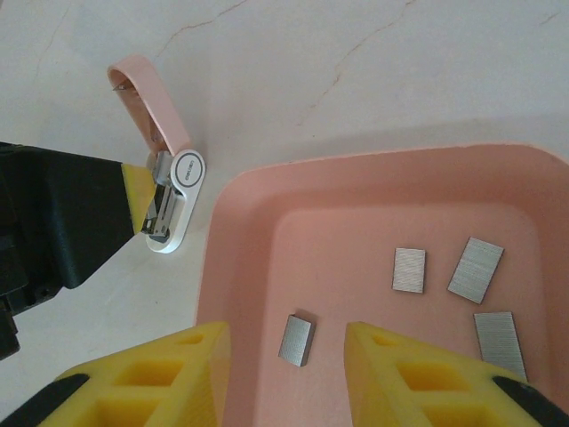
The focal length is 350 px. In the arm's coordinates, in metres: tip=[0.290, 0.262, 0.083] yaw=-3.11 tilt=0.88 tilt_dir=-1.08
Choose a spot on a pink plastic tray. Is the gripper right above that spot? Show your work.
Pink plastic tray: at (373, 178)
Going straight down, the gripper lands at: (361, 331)
Gap right in the picture ≈ 0.017 m
Gap up in the picture ≈ 0.057 m
Picture right, in the arm's axes = (cos(yaw), sin(yaw)) = (cos(-3.11), sin(-3.11)) = (-1.000, -0.032)
Picture up, in the arm's axes = (-sin(yaw), cos(yaw)) = (0.032, -1.000)
Move = gap right × picture right + gap up × picture up = 0.017 × (-1.000, -0.032) + 0.057 × (0.032, -1.000) = (-0.015, -0.058) m
New position = tip + move = (0.290, 0.262) + (-0.015, -0.058) = (0.275, 0.204) m
Length of the move = √((-0.015)² + (-0.058)²) = 0.060 m
Lined up (within 0.02 m)? 0.060 ≥ 0.02, so no
